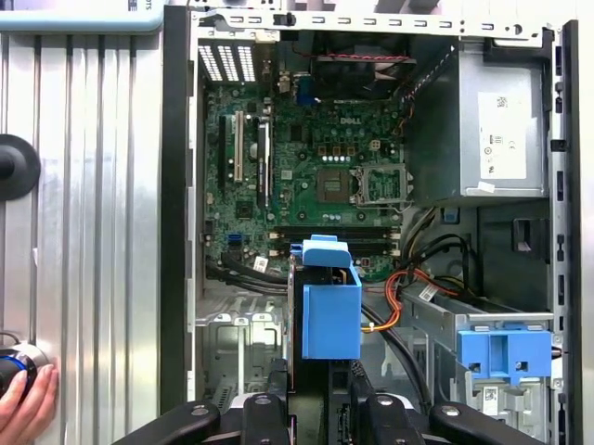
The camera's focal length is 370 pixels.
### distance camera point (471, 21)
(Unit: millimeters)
roughly 313 millimeters

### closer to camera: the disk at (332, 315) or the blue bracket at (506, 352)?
the disk

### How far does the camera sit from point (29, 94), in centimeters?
roughly 46.3 centimeters

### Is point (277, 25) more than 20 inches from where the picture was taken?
no

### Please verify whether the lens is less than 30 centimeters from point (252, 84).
no

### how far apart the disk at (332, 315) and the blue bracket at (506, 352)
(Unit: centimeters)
roughly 26.4 centimeters

